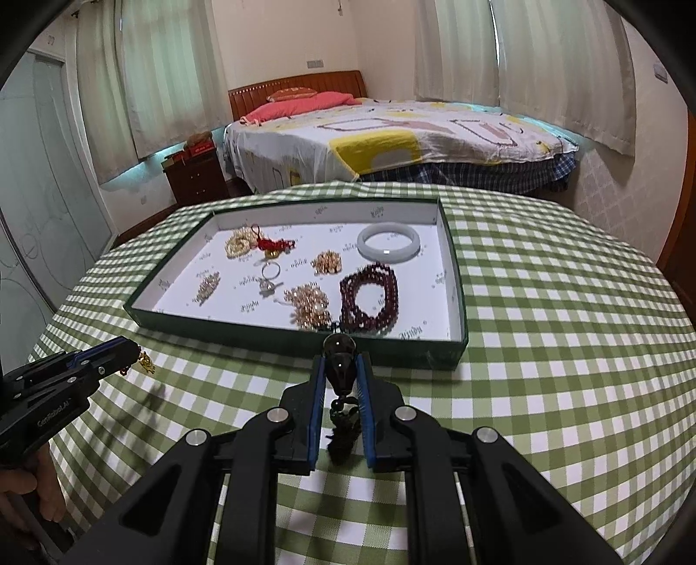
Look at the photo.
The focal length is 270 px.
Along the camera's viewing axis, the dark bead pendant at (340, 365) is 11.8cm out.
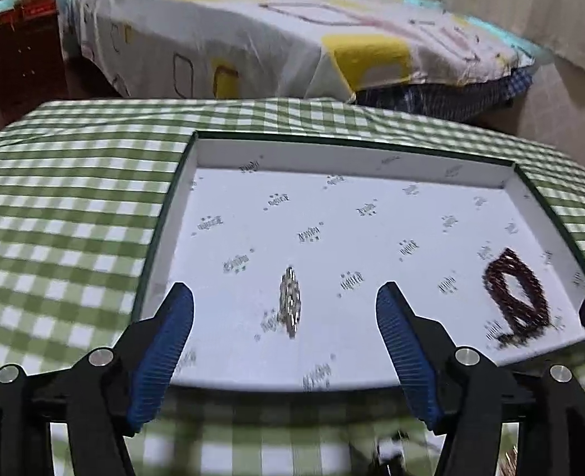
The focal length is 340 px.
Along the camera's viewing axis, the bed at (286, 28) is 45.8cm out.
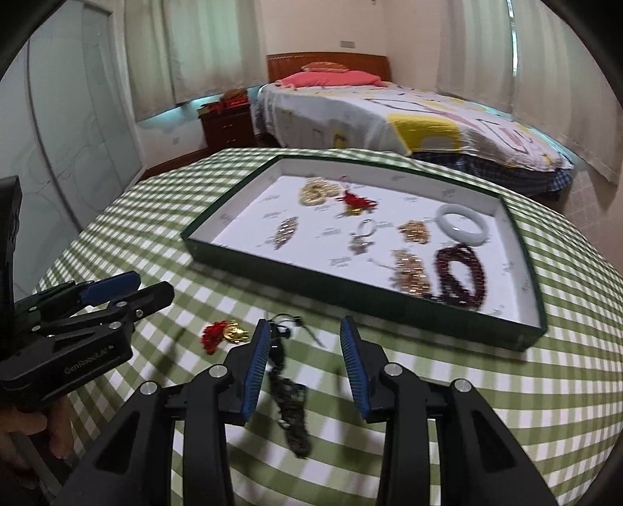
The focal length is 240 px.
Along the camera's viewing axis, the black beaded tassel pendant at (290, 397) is 12.6cm out.
